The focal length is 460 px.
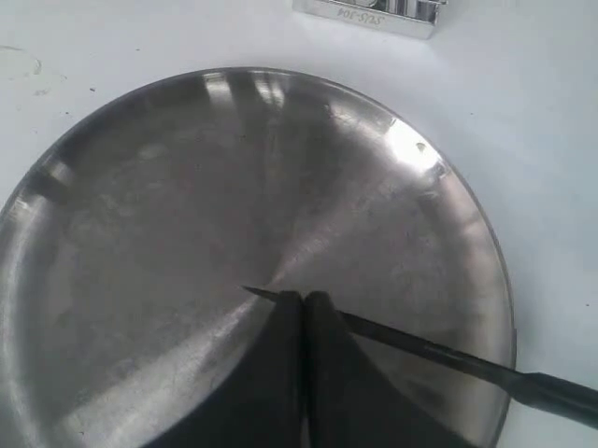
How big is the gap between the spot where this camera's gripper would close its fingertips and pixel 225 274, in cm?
12.9

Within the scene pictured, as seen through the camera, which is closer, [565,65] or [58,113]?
[58,113]

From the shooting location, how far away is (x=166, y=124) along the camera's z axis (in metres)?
0.265

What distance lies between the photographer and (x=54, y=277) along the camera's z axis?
228 millimetres

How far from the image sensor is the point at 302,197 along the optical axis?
266 millimetres

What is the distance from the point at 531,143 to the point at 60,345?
30.3cm

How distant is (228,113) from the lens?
274mm

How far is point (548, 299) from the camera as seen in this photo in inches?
10.40

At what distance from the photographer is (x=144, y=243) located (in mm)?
243

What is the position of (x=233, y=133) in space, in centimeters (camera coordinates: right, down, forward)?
(-3.8, -4.2, 27.4)

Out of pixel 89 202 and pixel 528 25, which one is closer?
pixel 89 202

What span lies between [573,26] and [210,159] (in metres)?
0.307

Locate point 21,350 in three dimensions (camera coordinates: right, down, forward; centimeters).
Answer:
(-12.6, 6.7, 21.3)

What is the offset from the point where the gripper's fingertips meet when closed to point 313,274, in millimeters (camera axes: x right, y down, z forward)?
(7, 7, 129)

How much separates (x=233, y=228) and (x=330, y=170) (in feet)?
0.222

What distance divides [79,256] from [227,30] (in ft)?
0.587

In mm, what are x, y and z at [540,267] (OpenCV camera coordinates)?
(142, 38, 272)

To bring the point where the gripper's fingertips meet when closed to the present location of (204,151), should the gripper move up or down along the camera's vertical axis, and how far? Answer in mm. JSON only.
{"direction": "up", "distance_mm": 62}

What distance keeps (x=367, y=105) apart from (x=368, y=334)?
141 mm

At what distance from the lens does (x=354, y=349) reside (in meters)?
0.088

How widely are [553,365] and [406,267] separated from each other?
92mm

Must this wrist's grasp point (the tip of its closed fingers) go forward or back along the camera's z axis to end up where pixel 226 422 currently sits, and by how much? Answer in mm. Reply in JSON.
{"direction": "back", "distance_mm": 55}

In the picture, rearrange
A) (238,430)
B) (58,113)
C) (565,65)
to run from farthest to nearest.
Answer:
(565,65) > (58,113) > (238,430)

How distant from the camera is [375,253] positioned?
0.845ft

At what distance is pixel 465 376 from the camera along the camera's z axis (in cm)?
23.5

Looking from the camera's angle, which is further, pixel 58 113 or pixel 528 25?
pixel 528 25

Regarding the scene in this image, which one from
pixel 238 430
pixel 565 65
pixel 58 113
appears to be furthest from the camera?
pixel 565 65
